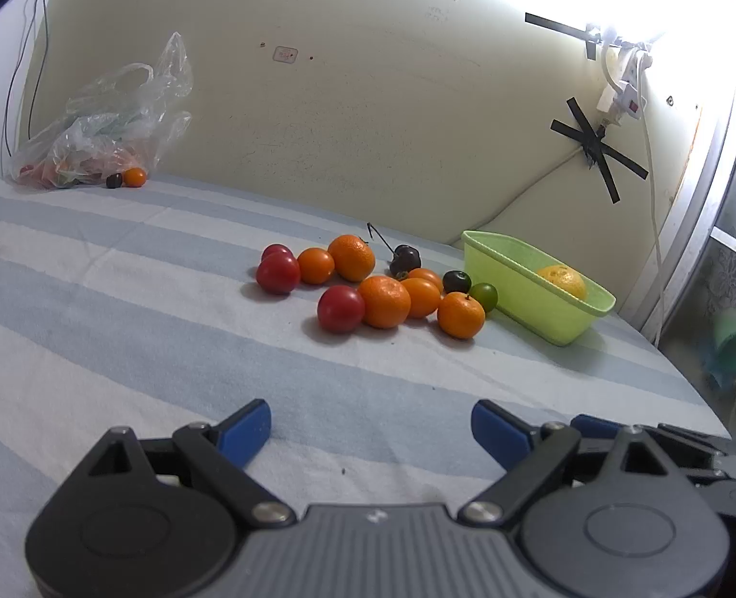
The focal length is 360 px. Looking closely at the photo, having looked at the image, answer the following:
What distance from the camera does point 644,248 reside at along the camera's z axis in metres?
0.562

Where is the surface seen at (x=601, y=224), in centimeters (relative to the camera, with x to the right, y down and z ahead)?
(42.4, -14.3, 54.3)

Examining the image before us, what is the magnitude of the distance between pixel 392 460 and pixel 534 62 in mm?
572

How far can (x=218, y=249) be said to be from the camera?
285 mm

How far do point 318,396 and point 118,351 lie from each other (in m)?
0.110

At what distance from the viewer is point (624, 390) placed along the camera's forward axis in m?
0.272

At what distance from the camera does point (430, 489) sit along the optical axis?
141 mm

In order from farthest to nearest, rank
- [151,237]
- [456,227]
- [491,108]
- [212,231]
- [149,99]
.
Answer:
1. [456,227]
2. [491,108]
3. [149,99]
4. [212,231]
5. [151,237]

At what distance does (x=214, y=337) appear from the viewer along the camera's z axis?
188 mm

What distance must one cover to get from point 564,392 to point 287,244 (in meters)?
0.277

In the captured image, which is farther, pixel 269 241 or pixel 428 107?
pixel 428 107

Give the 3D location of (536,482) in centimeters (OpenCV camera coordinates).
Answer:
(3.7, 4.0, 6.4)

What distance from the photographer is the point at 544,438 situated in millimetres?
90

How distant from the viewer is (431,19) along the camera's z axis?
395mm

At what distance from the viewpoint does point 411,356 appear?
22.8 cm

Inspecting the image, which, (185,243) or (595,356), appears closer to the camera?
(185,243)

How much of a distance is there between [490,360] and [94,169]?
505mm

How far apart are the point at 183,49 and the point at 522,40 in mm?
512

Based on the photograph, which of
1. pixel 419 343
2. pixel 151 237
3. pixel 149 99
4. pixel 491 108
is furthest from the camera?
pixel 491 108

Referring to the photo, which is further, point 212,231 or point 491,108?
point 491,108

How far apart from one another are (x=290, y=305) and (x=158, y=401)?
4.67 inches

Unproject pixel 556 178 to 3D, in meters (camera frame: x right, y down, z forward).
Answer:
(0.309, -0.203, 0.509)

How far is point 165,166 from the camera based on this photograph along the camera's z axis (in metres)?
0.478
